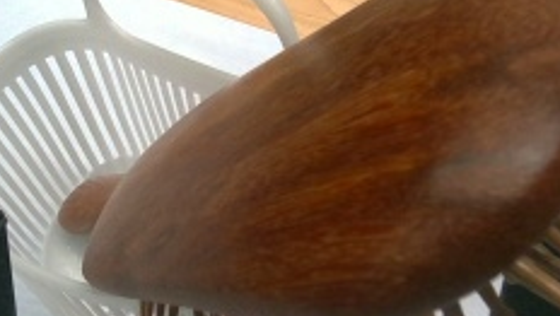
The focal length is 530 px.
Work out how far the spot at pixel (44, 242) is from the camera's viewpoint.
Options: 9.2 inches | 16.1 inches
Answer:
9.2 inches
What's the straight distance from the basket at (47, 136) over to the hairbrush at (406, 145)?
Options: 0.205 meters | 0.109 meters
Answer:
0.205 meters
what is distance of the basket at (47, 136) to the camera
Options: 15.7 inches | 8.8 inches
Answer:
8.8 inches
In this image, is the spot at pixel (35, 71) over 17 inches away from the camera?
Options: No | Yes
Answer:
No
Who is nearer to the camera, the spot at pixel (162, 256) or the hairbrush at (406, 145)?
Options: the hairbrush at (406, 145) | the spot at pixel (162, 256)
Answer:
the hairbrush at (406, 145)
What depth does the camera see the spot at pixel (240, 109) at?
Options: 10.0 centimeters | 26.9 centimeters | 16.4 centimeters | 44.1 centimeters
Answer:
10.0 centimeters
